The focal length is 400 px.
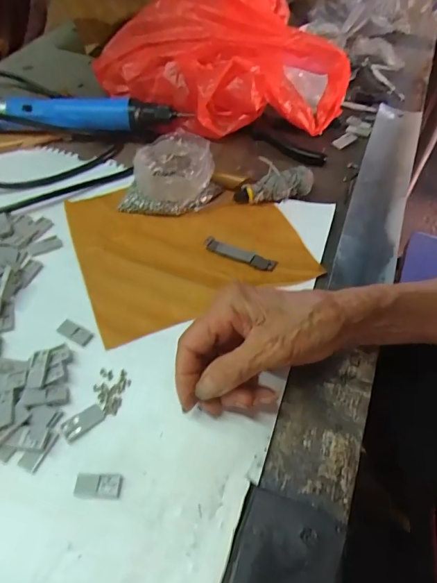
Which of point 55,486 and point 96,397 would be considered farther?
point 96,397

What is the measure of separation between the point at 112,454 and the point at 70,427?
0.035 m

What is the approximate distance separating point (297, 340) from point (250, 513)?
0.341 feet

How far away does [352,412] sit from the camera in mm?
276

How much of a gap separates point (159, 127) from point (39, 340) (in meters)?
0.293

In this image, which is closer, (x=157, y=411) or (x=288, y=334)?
(x=288, y=334)

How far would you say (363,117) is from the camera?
50.2 cm

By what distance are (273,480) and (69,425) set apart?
140 mm

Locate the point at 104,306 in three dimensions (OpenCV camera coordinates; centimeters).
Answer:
(-9.4, 1.2, 32.8)

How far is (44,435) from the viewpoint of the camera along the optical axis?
0.263 metres

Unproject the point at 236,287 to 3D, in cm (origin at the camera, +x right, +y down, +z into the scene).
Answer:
(1.1, -0.2, 24.5)

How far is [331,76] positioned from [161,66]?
7.82 inches

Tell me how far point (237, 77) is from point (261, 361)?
1.110ft

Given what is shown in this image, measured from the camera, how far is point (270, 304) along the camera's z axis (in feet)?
0.790

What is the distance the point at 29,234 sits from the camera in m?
0.376

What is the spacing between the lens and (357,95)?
528 millimetres

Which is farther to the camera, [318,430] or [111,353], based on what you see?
[111,353]

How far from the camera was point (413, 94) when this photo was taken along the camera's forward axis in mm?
530

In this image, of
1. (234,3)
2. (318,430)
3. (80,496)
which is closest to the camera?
(80,496)

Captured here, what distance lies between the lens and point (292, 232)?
37.1 cm

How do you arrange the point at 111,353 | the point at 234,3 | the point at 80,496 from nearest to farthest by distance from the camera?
the point at 80,496 → the point at 111,353 → the point at 234,3

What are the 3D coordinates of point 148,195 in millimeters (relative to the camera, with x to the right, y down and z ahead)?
(-68, -94, 388)

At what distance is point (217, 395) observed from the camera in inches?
9.73
